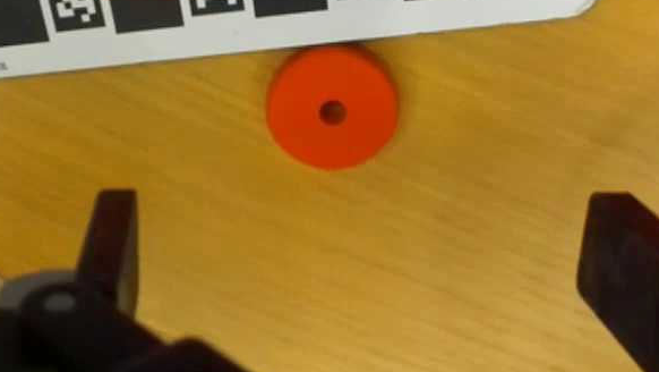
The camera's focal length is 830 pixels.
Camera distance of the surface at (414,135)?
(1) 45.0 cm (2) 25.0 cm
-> 2
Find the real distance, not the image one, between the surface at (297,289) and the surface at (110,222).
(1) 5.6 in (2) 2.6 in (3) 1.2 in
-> 1
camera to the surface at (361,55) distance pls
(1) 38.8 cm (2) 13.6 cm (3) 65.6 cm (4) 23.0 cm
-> 4
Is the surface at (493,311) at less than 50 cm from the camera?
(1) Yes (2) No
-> 1
